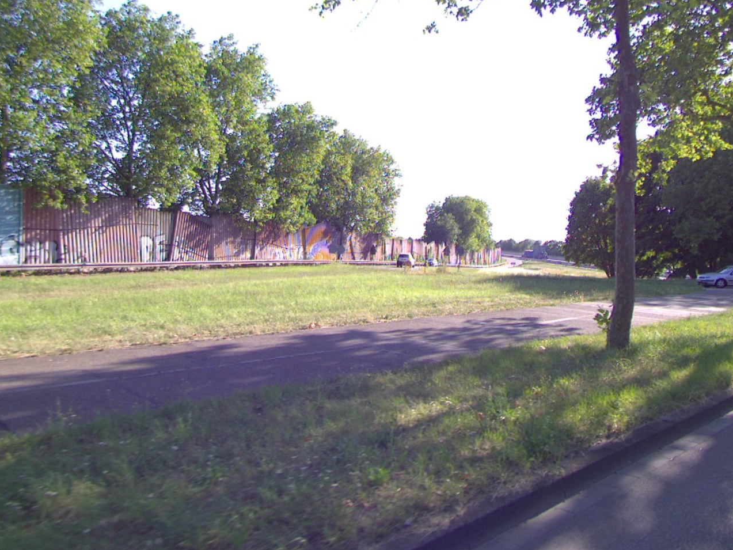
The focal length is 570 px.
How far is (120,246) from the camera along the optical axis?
3761 centimetres

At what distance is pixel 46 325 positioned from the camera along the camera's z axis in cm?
1017

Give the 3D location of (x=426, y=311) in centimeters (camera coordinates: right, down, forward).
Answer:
(143, 83, 1378)

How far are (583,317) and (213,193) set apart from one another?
38.3 meters

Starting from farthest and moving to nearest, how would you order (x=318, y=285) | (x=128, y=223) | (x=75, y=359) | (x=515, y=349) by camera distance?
1. (x=128, y=223)
2. (x=318, y=285)
3. (x=515, y=349)
4. (x=75, y=359)

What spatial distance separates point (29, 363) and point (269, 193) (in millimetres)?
44576

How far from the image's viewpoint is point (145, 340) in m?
9.04

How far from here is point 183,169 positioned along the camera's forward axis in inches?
1512

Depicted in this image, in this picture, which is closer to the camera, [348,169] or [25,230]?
[25,230]

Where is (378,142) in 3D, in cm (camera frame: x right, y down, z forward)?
(151, -1676, 7477)

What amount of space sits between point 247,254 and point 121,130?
17.0 meters

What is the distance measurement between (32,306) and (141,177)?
2434 centimetres

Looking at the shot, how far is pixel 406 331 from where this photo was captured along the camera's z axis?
10924 millimetres

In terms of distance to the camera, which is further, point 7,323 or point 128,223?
point 128,223

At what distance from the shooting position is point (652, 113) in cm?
1829

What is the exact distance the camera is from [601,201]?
77.3 meters

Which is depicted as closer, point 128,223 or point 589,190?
point 128,223

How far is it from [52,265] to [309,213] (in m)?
33.7

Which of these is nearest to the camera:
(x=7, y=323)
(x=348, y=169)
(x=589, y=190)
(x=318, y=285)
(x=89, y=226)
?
(x=7, y=323)

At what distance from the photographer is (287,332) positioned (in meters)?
10.4

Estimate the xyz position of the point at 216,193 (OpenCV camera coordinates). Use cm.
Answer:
(-1301, -678, 4885)

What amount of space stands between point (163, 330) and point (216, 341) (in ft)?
5.23

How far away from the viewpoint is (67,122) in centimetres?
3064
